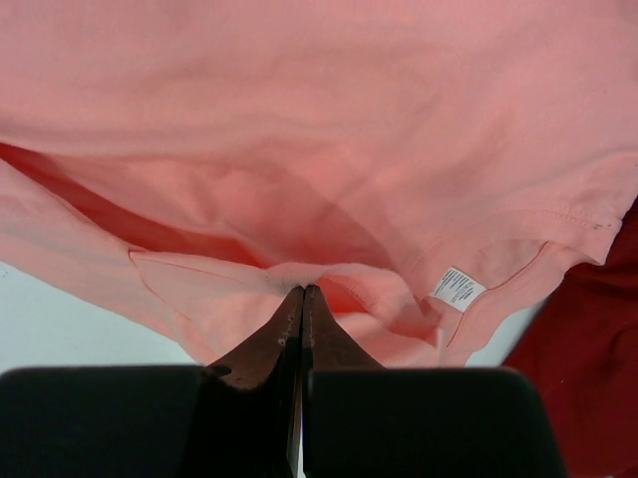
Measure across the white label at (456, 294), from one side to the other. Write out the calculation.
Physical span ≈ 2.4 cm
Edges: (450, 305), (468, 276)
Apparent span = √((468 − 450)² + (305 − 276)²) = 34 px
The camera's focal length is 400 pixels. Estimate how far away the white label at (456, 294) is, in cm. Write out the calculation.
Depth = focal length × physical span ÷ apparent span = 400 × 2.4 ÷ 34 = 28.2 cm
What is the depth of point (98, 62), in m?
0.18
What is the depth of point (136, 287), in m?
0.23
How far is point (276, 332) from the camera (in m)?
0.10
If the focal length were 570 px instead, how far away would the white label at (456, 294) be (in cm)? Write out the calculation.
Depth = focal length × physical span ÷ apparent span = 570 × 2.4 ÷ 34 = 40.2 cm
